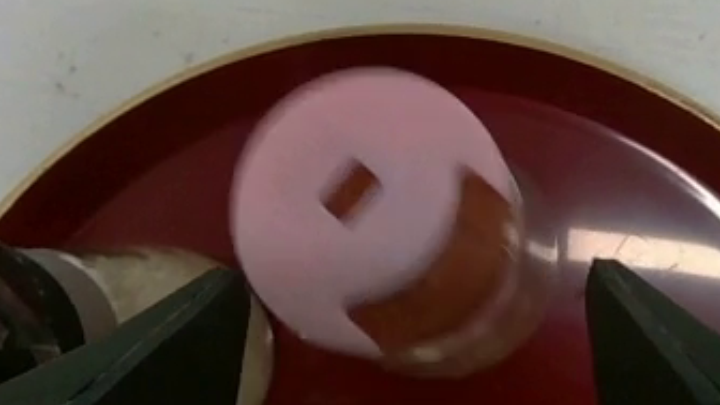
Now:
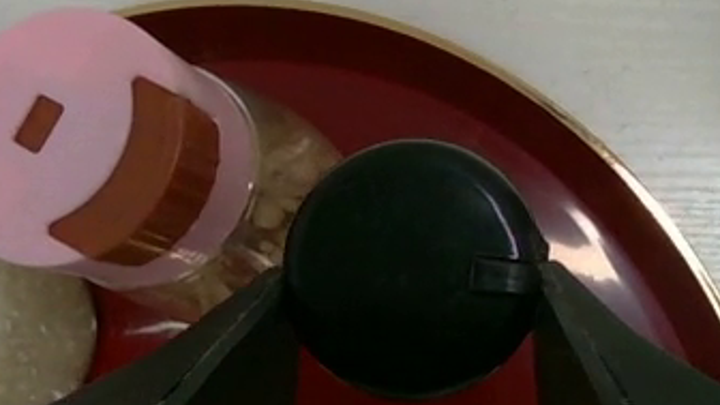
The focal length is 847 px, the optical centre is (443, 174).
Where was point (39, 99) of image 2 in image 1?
[353, 166]
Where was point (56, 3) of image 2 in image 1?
[227, 13]
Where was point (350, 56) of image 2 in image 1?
[547, 90]
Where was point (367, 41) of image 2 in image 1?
[572, 78]
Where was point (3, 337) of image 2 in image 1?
hidden
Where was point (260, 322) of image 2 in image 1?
on the gripper
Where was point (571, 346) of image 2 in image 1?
on the gripper
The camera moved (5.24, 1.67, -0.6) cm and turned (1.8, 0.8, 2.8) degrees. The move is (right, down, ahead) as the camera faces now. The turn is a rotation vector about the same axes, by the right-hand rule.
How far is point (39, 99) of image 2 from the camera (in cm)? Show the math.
Match in image 1: (353, 166)
Lens distortion: small
With the camera's turn undone = (353, 166) rotated by (-1.8, -0.8, -2.8) degrees = (341, 197)
Disparity in x = 341 - 39 = 302 px
Pixels from centre = 341 - 443 = -102 px
Depth = (focal length · move right - pixels from centre · move ahead) / disparity = (847 · 5.24 - (-102) · (-0.6)) / 302 = (4438.28 - 61.2) / 302 = 4377.08 / 302 = 14.5 cm
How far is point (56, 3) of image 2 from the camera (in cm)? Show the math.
Match in image 1: (227, 13)
Lens distortion: small
With the camera's turn undone = (227, 13) rotated by (-1.8, -0.8, -2.8) degrees = (209, 51)
Disparity in x = 209 - 56 = 153 px
Pixels from centre = 209 - 443 = -234 px
Depth = (focal length · move right - pixels from centre · move ahead) / disparity = (847 · 5.24 - (-234) · (-0.6)) / 153 = (4438.28 - 140.4) / 153 = 4297.88 / 153 = 28.1 cm
